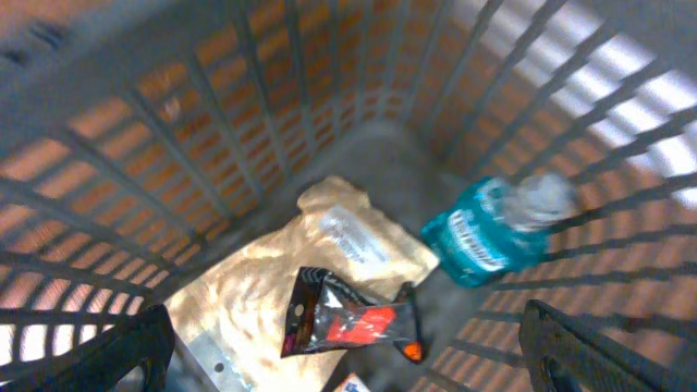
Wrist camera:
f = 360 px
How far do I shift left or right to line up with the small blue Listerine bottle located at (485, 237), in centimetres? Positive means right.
10.8

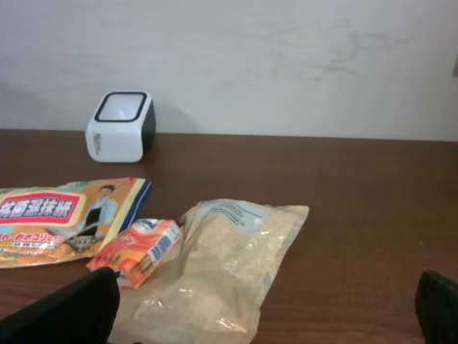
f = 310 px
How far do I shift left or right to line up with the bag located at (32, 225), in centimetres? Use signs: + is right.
-25.0

